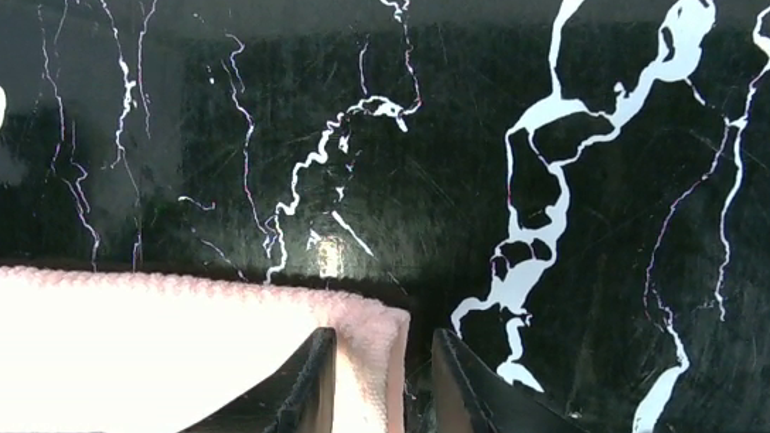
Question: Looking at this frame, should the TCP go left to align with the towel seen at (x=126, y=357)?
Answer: yes

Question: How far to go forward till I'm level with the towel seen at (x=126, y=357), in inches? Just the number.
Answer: 0.5

